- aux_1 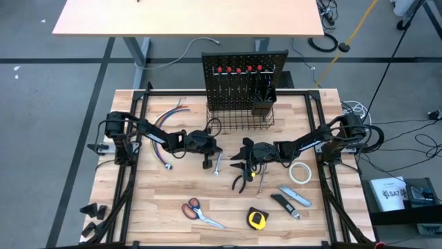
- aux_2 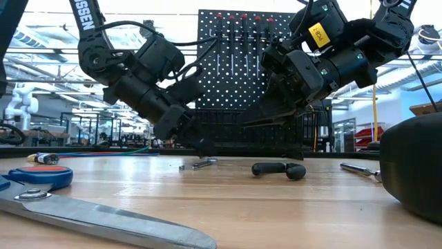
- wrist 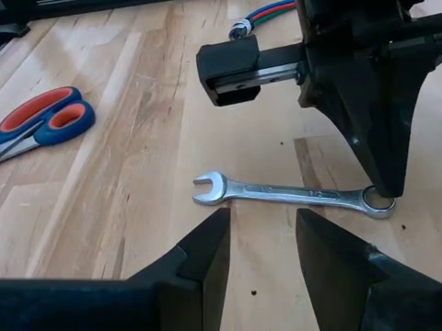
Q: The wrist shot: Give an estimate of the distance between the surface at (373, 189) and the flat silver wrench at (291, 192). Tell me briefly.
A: Approximately 5.2 cm.
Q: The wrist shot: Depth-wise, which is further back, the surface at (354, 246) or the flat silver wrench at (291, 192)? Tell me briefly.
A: That would be the flat silver wrench at (291, 192).
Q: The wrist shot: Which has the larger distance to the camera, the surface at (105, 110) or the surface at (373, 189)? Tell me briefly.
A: The surface at (105, 110) is deeper.
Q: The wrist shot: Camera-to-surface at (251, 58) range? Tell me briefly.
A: Somewhere near 15.8 cm.
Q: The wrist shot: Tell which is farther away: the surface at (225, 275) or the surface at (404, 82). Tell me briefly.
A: The surface at (404, 82) is the farther one.
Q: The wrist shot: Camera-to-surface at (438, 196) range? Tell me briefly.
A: Somewhere near 17.9 cm.
